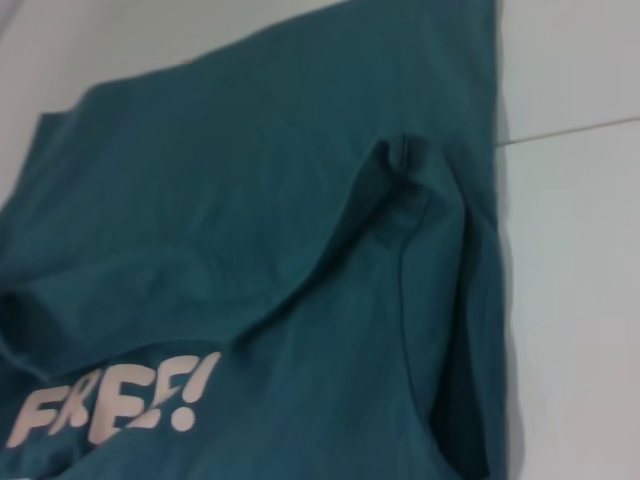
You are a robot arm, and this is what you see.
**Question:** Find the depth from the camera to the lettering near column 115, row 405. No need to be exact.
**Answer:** The depth is 37 cm.

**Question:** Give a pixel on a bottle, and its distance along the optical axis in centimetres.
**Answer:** I can't answer that: there isn't a bottle in the photo.

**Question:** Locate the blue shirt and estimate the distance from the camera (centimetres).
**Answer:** column 251, row 201, 45 cm

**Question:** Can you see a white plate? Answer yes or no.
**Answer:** no

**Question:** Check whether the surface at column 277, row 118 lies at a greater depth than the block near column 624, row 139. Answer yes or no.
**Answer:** I can't see the block here.

